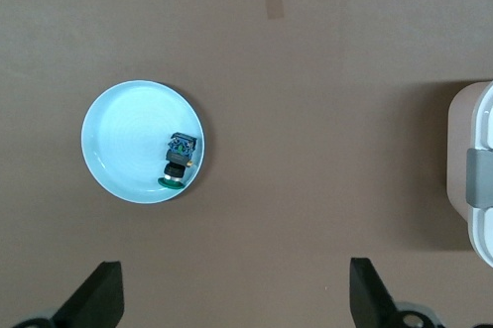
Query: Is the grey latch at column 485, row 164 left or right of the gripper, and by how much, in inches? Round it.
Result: It comes to 10 in to the right.
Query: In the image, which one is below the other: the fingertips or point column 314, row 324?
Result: In the image, point column 314, row 324 is below the fingertips.
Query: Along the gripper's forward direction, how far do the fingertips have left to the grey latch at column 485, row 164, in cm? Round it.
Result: About 25 cm.
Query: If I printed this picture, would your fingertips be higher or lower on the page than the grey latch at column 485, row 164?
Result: The fingertips are lower in the picture.
